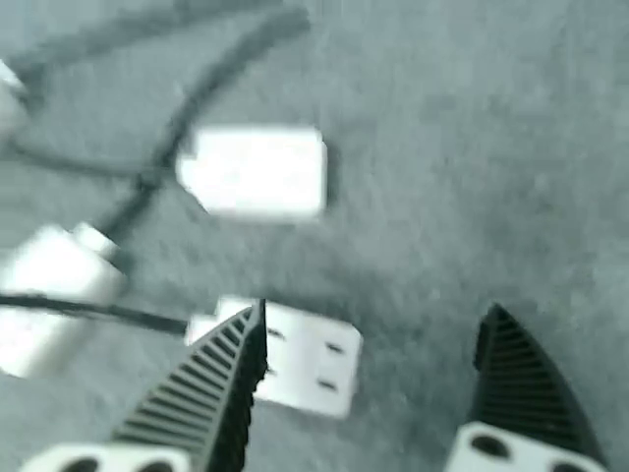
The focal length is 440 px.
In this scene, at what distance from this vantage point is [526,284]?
172mm

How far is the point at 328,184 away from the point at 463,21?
10.0 centimetres

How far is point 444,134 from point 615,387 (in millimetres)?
116

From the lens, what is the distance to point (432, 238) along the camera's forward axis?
0.178 meters

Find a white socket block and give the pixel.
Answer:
[300,359]

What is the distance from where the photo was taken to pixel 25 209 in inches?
7.51

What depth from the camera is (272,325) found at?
0.148 metres

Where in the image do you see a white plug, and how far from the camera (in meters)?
(59, 275), 0.161 meters

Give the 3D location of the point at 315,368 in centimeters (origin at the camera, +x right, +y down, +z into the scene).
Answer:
(0.1, 4.4, 14.8)

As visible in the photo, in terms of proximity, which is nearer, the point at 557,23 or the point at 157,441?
the point at 157,441

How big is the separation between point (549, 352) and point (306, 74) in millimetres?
151

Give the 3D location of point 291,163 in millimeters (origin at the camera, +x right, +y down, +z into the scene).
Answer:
(-8, -28, 168)

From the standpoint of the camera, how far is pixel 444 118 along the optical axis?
0.626 ft

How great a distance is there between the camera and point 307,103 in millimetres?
195

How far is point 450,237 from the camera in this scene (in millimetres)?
178

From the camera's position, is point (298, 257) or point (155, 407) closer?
point (155, 407)

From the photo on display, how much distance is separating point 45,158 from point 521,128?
206 mm

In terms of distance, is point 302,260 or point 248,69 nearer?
point 302,260

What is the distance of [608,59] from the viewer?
0.196m
